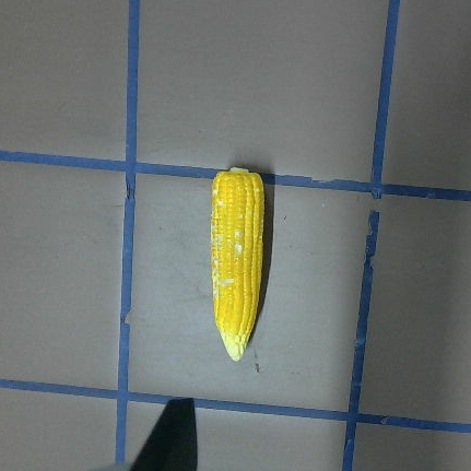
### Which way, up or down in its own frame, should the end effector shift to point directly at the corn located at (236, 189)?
up

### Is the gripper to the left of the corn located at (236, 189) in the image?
No

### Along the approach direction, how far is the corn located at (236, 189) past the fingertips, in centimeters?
31.0

